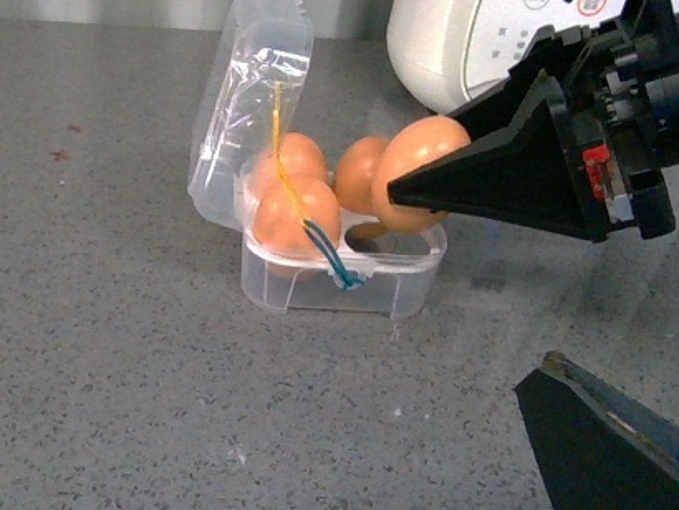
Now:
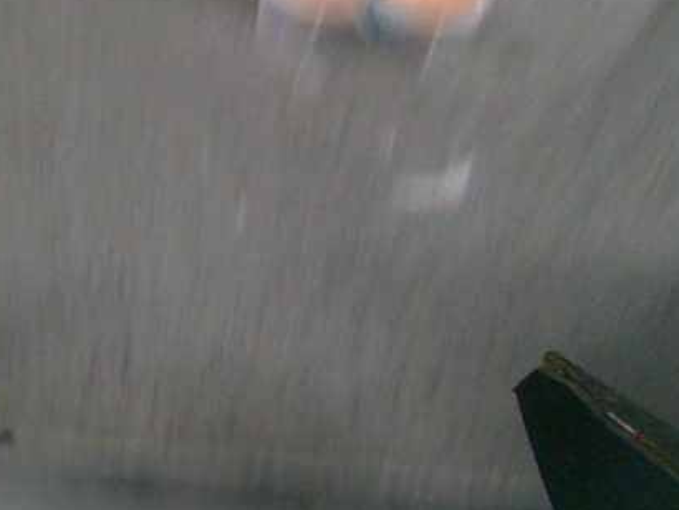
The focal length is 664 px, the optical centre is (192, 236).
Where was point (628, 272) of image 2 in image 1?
hidden
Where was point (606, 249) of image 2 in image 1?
hidden
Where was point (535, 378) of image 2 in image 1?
on the gripper
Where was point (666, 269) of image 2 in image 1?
hidden
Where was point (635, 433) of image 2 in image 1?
on the gripper
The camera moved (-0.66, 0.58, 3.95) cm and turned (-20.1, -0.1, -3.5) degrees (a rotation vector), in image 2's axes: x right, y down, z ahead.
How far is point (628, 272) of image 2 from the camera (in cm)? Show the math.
Same point in image 1: hidden, so can't triangulate
Depth ≈ 22.6 cm
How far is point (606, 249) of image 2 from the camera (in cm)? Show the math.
Same point in image 1: hidden, so can't triangulate
Depth ≈ 22.9 cm
